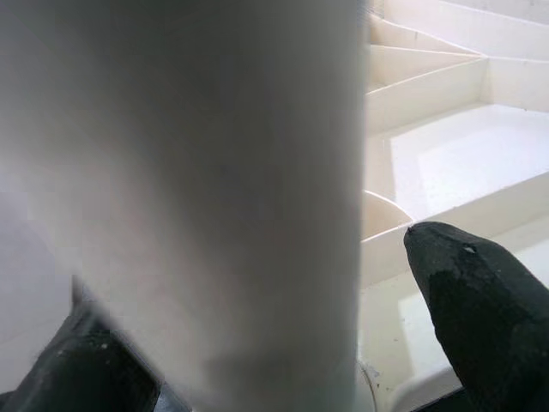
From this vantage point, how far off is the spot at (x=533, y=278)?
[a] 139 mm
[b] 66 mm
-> b
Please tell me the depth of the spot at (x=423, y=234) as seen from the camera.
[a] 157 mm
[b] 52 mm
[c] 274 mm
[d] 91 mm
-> d
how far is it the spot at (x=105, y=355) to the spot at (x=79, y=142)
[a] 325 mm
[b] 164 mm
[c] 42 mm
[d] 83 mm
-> c
